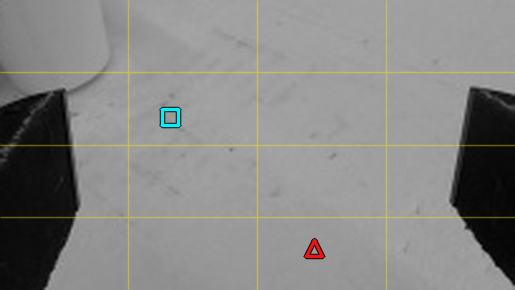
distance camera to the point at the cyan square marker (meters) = 0.261
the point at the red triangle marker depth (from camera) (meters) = 0.208
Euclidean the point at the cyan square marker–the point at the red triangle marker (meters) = 0.097
